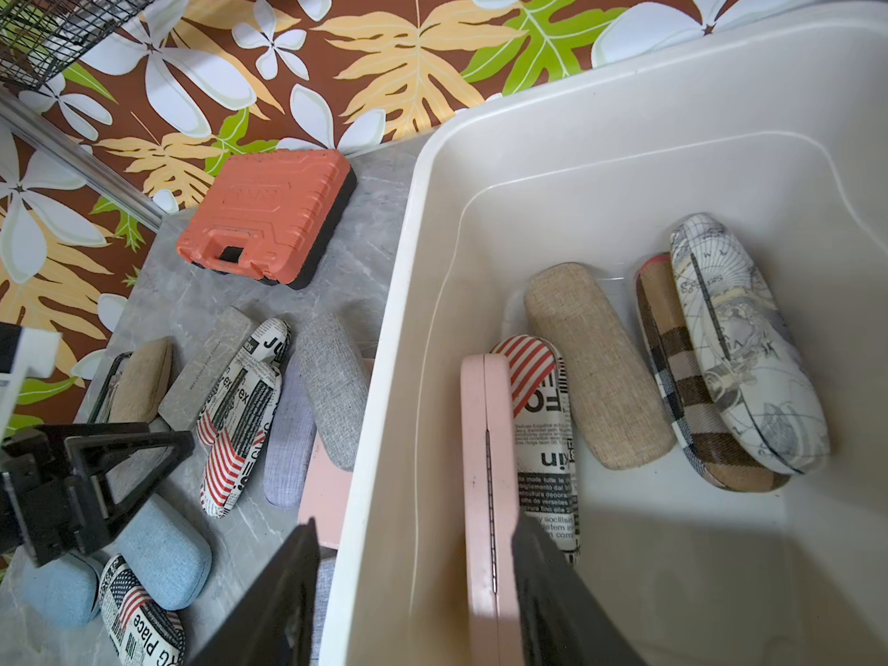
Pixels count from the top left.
Operator: What translation, sideways and vertical only, points the jaws at the storage box near <773, 126>?
Robot: Right: 20.0 cm, up: 9.1 cm.
Operator: The plaid near <714, 452>, relative to the gripper: left side or right side?
Robot: Right.
Operator: Along the approach direction, how far must the gripper still advance to reach the pink case near <489, 456>?
Robot: 9.8 cm.
Operator: From the fingertips, how far forward (along the gripper axis) is the plaid near <714, 452>?
Robot: 10.5 cm.
Operator: What's the z-distance of the storage box near <773, 126> from the camera?
Robot: 20.3 cm.
